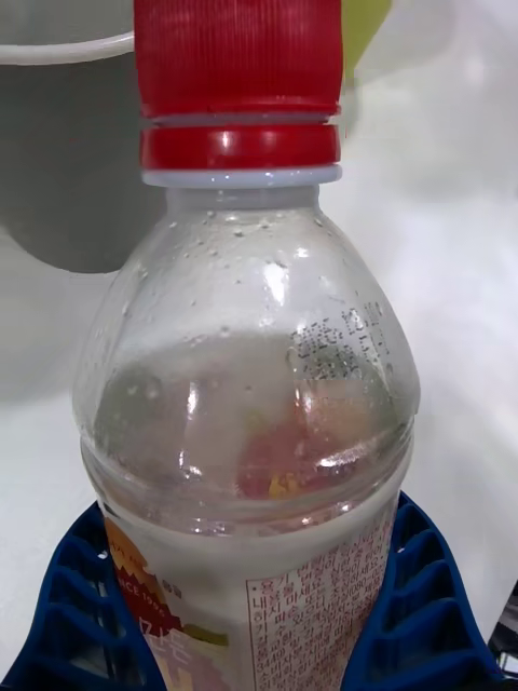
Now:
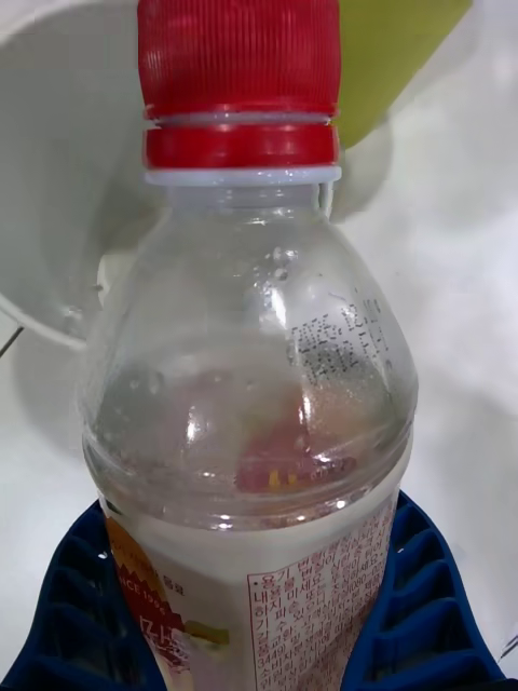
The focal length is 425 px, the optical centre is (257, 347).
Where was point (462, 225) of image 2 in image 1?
[428, 197]
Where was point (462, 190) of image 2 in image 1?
[430, 165]
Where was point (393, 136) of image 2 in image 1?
[362, 101]
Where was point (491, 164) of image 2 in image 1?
[461, 147]
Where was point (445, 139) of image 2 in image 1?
[415, 115]
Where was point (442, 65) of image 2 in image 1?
[417, 51]
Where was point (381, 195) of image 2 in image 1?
[344, 153]
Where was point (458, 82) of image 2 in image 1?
[431, 69]
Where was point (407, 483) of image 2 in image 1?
hidden
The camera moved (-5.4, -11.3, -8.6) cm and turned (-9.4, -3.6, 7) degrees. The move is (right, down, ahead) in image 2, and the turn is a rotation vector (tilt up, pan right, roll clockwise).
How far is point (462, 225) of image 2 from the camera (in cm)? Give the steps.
Match in image 1: (428, 197)
Lens distortion: small
With the camera's turn undone = (428, 197) rotated by (9.4, 3.6, -7) degrees = (449, 83)
Parallax in y = 83 - 225 = -142 px
Pixels from centre = 83 - 347 = -264 px
Depth = (focal length × move down - pixels from centre × move ahead) / parallax = (425 × (-11.3) - (-264) × (-8.6)) / (-142) = (-4802.5 - 2270.4) / (-142) = -7072.9 / (-142) = 49.8 cm
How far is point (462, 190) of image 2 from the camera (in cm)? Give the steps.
Match in image 1: (430, 165)
Lens distortion: small
With the camera's turn undone = (430, 165) rotated by (9.4, 3.6, -7) degrees = (449, 44)
Parallax in y = 44 - 190 = -146 px
Pixels from centre = 44 - 347 = -303 px
Depth = (focal length × move down - pixels from centre × move ahead) / parallax = (425 × (-11.3) - (-303) × (-8.6)) / (-146) = (-4802.5 - 2605.8) / (-146) = -7408.3 / (-146) = 50.7 cm
